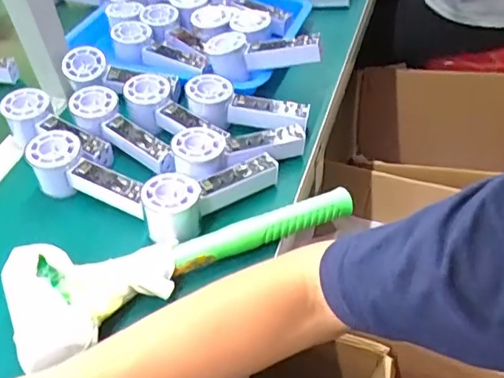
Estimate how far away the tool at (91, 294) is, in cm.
49.5
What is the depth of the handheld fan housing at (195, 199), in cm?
54.8
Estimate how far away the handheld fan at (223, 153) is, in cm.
58.8
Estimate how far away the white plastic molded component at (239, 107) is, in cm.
64.5
